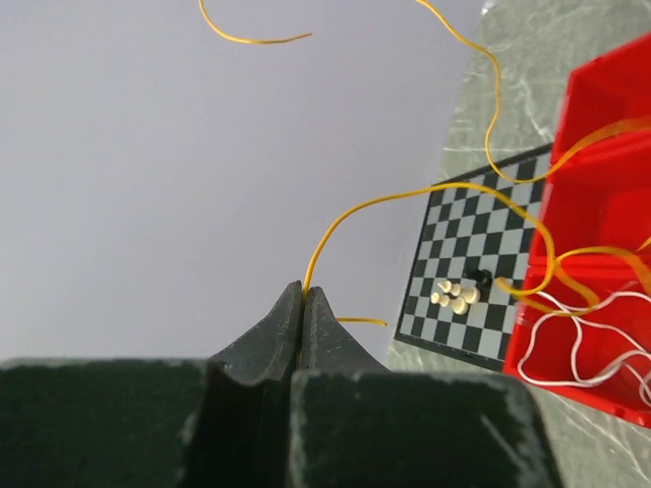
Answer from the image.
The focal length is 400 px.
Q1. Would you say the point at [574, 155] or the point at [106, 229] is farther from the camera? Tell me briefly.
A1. The more distant is the point at [106, 229].

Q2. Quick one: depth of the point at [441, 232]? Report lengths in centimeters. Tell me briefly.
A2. Roughly 71.9 centimeters.

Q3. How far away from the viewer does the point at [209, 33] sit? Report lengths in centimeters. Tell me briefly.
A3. Roughly 71.2 centimeters from the viewpoint.

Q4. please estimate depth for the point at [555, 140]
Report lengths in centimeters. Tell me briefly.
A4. 45.1 centimeters or so.

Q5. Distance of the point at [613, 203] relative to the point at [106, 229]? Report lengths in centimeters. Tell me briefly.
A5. Around 72.3 centimeters, point to point.

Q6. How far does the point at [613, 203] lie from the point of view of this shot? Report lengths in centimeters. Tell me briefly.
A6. 44.1 centimeters or so.

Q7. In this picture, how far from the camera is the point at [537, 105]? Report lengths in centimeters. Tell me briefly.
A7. I'd say 61.8 centimeters.

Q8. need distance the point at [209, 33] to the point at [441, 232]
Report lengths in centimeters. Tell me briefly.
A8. They're about 55.3 centimeters apart.

